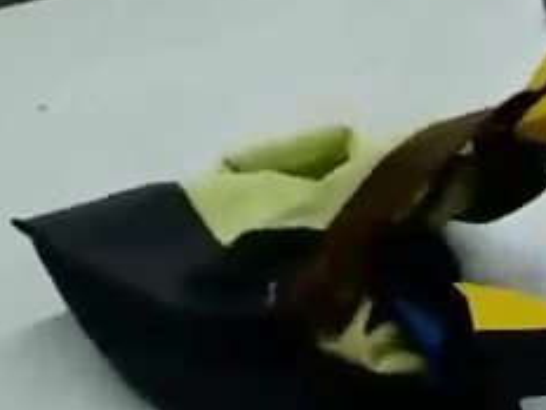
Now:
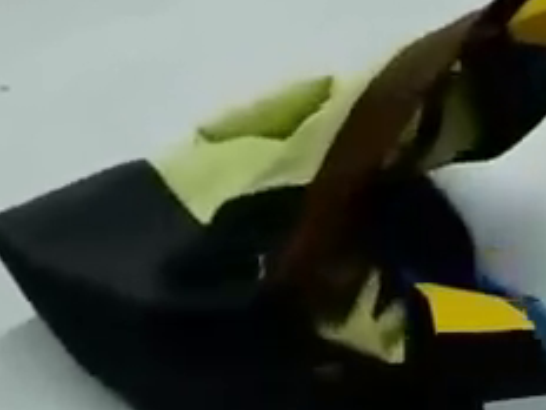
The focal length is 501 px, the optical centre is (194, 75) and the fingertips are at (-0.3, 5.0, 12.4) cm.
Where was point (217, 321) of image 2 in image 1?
[233, 328]
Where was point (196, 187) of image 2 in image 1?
[219, 212]
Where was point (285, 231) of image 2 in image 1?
[302, 259]
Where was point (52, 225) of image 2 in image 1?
[91, 230]
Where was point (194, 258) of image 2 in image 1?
[216, 275]
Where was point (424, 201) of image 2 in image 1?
[428, 244]
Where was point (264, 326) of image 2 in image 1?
[274, 336]
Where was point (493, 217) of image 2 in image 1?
[490, 265]
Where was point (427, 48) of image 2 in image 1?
[440, 133]
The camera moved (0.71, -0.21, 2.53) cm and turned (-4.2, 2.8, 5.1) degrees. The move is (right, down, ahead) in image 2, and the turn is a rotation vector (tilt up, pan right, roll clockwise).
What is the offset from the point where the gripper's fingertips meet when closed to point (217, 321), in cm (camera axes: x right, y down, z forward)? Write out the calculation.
Same point in image 1: (233, 328)
Lens distortion: too large to triangulate
Estimated depth ≈ 16.6 cm
Right of the camera ≈ 0.8 cm
Down from the camera ≈ 8.9 cm
From the fingertips = (right, down, depth) − fingertips = (0.8, 8.9, 16.6) − (-0.3, 5.0, 12.4) = (1.1, 3.9, 4.2) cm
Between the fingers? no
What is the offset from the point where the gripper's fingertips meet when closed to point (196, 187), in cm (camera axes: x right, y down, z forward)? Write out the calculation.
Same point in image 1: (219, 212)
Lens distortion: too large to triangulate
Estimated depth ≈ 23.2 cm
Right of the camera = (x − centre x) × depth ÷ focal length = (196 − 194) × 23.2 ÷ 501 = 0.1 cm
Down from the camera = (y − centre y) × depth ÷ focal length = (187 − 75) × 23.2 ÷ 501 = 5.2 cm
From the fingertips = (right, down, depth) − fingertips = (0.1, 5.2, 23.2) − (-0.3, 5.0, 12.4) = (0.4, 0.2, 10.8) cm
Between the fingers? no
